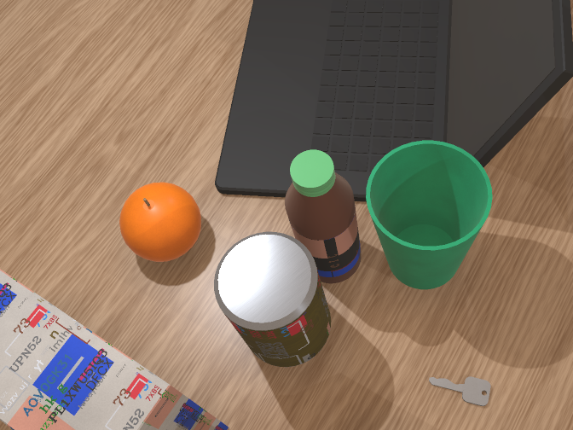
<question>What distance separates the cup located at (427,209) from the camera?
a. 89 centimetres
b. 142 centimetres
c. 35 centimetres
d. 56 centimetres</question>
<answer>d.</answer>
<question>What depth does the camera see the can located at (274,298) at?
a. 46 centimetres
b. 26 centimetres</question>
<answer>a.</answer>
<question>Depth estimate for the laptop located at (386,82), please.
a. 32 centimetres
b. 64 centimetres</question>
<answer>b.</answer>
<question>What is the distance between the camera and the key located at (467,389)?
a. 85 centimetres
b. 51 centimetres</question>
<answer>b.</answer>
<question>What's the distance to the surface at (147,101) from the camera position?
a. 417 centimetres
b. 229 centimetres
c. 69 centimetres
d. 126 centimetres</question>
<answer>c.</answer>
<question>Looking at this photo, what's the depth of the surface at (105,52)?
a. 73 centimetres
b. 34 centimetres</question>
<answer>a.</answer>
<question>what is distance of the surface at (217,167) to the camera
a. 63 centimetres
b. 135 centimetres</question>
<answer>a.</answer>
